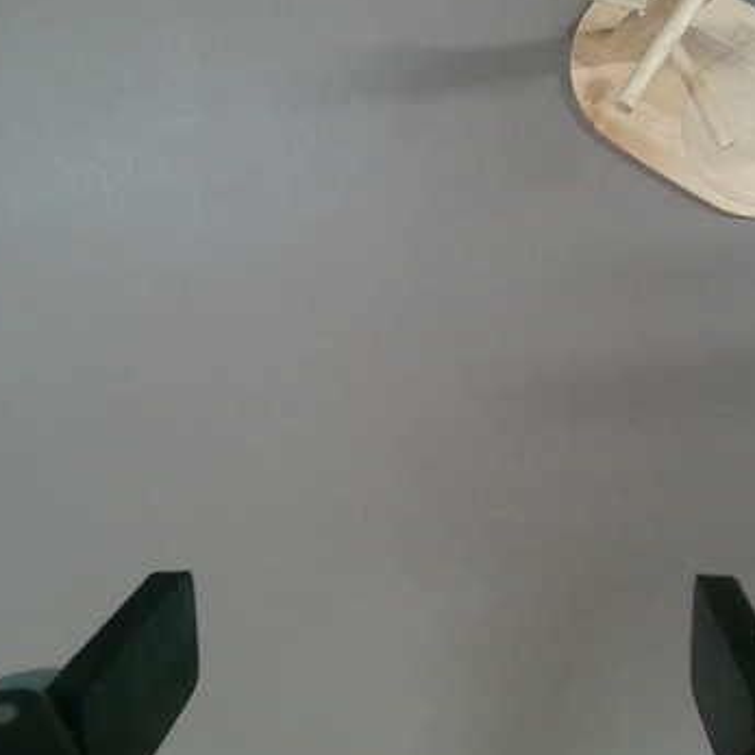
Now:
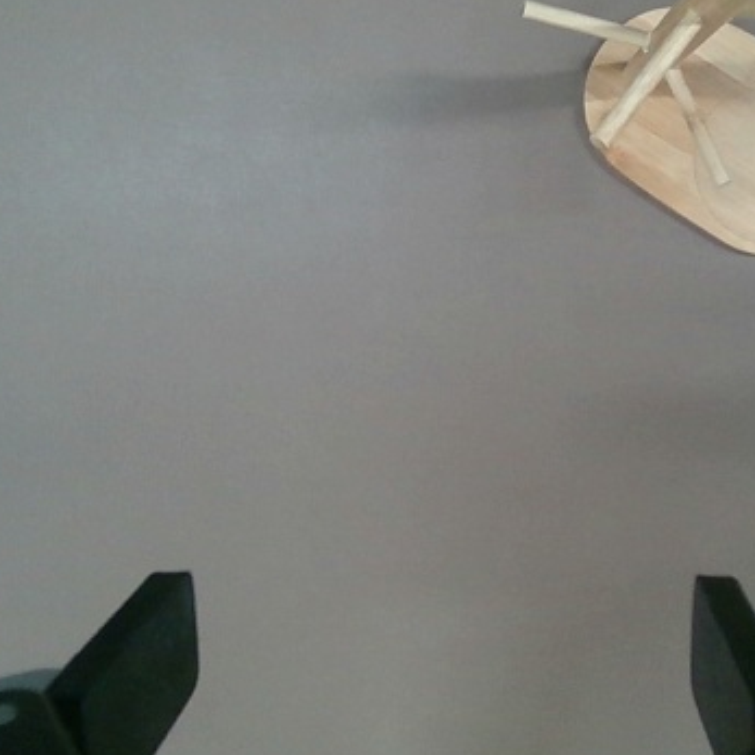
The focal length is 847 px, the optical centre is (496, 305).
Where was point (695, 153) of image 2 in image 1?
[683, 118]
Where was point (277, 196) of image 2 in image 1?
[259, 179]
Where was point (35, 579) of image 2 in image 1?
[25, 589]
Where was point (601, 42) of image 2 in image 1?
[588, 7]
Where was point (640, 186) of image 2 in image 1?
[630, 153]
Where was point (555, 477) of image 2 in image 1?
[557, 450]
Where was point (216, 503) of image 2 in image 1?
[212, 498]
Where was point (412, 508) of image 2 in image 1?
[414, 489]
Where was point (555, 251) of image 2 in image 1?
[547, 222]
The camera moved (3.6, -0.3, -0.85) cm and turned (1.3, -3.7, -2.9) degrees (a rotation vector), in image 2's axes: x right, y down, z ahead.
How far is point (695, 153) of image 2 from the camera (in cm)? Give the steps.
Match in image 1: (683, 118)
Lens distortion: small
With the camera's turn undone = (683, 118) rotated by (-1.3, 3.7, 2.9) degrees = (749, 146)
Parallax in x = 749 - 695 = 54 px
Pixels from centre = 749 - 496 = 253 px
Depth = (focal length * move right - pixels from centre * move ahead) / parallax = (847 * 3.6 - 253 * (-0.85)) / 54 = (3049.2 - (-215.05)) / 54 = 3264.25 / 54 = 60.4 cm
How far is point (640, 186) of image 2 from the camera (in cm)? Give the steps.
Match in image 1: (630, 153)
Lens distortion: small
With the camera's turn undone = (630, 153) rotated by (-1.3, 3.7, 2.9) degrees = (693, 179)
Parallax in x = 693 - 640 = 53 px
Pixels from centre = 693 - 496 = 197 px
Depth = (focal length * move right - pixels from centre * move ahead) / parallax = (847 * 3.6 - 197 * (-0.85)) / 53 = (3049.2 - (-167.45)) / 53 = 3216.65 / 53 = 60.7 cm
